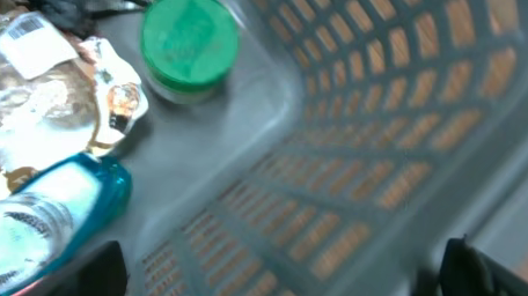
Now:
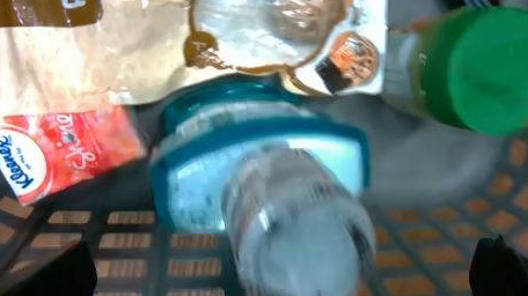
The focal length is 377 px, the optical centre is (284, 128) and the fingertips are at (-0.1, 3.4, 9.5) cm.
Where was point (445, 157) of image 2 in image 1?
[267, 98]
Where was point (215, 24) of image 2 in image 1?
[18, 159]
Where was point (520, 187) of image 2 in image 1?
[331, 71]
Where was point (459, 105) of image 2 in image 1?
[182, 77]
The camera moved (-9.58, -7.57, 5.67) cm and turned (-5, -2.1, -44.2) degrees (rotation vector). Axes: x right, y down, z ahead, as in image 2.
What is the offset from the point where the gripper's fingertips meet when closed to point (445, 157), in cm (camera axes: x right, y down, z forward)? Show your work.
Same point in image 1: (267, 98)
Lens distortion: small
Without the rotation = (267, 98) rotated by (5, 2.1, 44.2) degrees = (318, 69)
Shift in x = 318 - 445 = -127 px
Pixels from centre = 318 - 284 = 34 px
Depth = (focal length · move right - pixels from centre · move ahead) / shift = (377 · (-9.58) - 34 · 5.67) / (-127) = (-3611.66 - 192.78) / (-127) = -3804.44 / (-127) = 30.0 cm
Right of the camera = (x - centre x) · depth / focal length = (445 - 284) · 30.0 / 377 = 12.8 cm
Down from the camera = (y - centre y) · depth / focal length = (157 - 128) · 30.0 / 377 = 2.3 cm
From the fingertips = (right, down, depth) - fingertips = (12.8, 2.3, 30.0) - (-0.1, 3.4, 9.5) = (12.9, -1.1, 20.5) cm
Between the fingers? no
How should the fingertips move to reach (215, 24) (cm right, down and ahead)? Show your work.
Same point in image 1: (18, 159)
Lens distortion: small
Without the rotation = (18, 159) rotated by (5, 2.1, 44.2) degrees = (97, -59)
Shift in x = 97 - 215 = -118 px
Pixels from centre = 97 - 284 = -187 px
Depth = (focal length · move right - pixels from centre · move ahead) / shift = (377 · (-9.58) - (-187) · 5.67) / (-118) = (-3611.66 - (-1060.29)) / (-118) = -2551.37 / (-118) = 21.6 cm
Right of the camera = (x - centre x) · depth / focal length = (215 - 284) · 21.6 / 377 = -4.0 cm
Down from the camera = (y - centre y) · depth / focal length = (24 - 128) · 21.6 / 377 = -6.0 cm
From the fingertips = (right, down, depth) - fingertips = (-4.0, -6.0, 21.6) - (-0.1, 3.4, 9.5) = (-3.9, -9.4, 12.1) cm
Between the fingers? no
